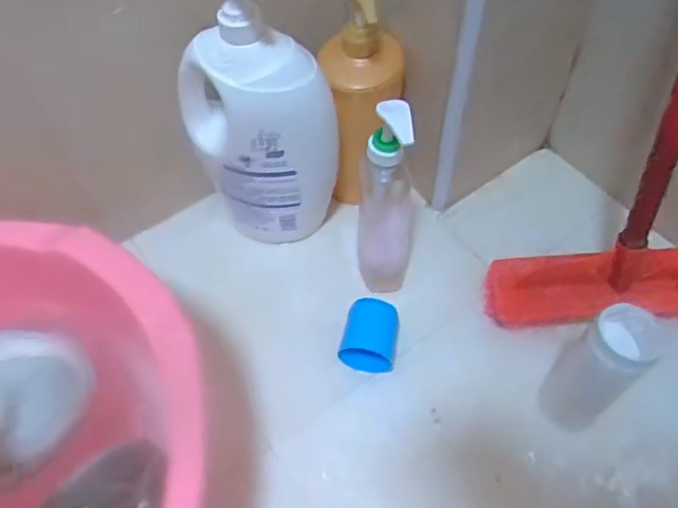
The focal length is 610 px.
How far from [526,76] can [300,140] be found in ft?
0.903

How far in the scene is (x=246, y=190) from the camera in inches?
23.51

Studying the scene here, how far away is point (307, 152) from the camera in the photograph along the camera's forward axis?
0.569 metres

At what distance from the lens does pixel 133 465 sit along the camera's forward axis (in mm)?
425

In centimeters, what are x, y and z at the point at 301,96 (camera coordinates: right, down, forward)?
(-3.3, -13.5, 52.1)

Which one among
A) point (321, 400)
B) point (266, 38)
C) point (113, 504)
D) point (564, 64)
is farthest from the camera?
point (564, 64)

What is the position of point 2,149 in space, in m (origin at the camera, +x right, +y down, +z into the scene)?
(-0.293, -0.091, 0.528)

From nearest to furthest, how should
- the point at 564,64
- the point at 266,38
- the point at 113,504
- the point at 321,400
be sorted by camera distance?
the point at 113,504
the point at 266,38
the point at 321,400
the point at 564,64

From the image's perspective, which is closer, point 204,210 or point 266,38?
point 266,38

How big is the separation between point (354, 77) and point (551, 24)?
21.3 cm

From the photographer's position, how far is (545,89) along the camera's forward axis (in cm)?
66.3

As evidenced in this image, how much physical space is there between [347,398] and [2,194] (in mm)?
364

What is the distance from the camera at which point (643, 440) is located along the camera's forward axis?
52.5 cm

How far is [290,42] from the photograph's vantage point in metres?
0.505

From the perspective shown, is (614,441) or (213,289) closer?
(614,441)

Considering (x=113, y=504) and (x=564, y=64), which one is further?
(x=564, y=64)

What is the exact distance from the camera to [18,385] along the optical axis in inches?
14.15

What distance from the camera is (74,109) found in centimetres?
55.5

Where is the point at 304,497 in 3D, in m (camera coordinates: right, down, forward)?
(-0.030, 0.215, 0.533)

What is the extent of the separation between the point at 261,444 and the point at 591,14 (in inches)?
20.67

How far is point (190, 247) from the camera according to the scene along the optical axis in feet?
2.312

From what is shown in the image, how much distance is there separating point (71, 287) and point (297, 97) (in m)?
0.249

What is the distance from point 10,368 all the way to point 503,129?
55.0 cm
